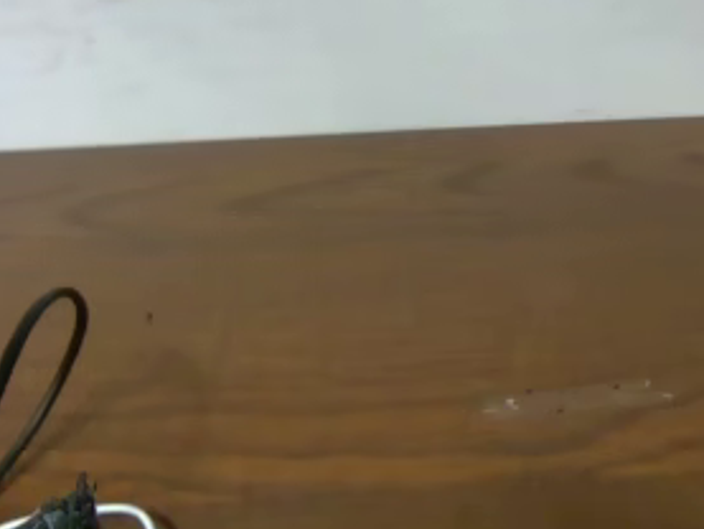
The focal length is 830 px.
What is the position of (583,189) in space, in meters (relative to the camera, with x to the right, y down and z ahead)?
(0.148, -0.048, 0.512)

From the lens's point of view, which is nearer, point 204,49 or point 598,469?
point 598,469

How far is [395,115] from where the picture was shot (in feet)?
2.002

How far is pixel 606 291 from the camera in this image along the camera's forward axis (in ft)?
1.360

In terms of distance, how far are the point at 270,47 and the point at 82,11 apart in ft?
0.413

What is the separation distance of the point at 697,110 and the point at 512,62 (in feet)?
0.479

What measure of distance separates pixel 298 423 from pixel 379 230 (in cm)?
16.4

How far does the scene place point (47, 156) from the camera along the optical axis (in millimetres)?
635

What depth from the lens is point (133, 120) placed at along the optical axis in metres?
0.634

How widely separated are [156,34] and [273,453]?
0.357 meters

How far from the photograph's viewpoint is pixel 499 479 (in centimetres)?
31.9

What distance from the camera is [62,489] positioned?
0.349 m

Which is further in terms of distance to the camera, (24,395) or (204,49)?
(204,49)

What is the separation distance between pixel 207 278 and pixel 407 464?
18.5 centimetres

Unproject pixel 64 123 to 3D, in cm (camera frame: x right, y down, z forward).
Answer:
(-20.4, -10.3, 64.1)

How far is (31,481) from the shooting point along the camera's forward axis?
13.94 inches

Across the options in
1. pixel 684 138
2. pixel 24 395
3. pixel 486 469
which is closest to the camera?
pixel 486 469

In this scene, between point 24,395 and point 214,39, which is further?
point 214,39

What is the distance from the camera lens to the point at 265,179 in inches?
22.36

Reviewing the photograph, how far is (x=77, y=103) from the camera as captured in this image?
0.631 meters

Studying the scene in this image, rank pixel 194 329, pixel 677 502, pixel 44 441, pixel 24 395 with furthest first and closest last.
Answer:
pixel 194 329, pixel 24 395, pixel 44 441, pixel 677 502

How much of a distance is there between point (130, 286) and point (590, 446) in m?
0.266

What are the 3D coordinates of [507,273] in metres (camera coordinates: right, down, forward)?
(0.084, 0.005, 0.439)
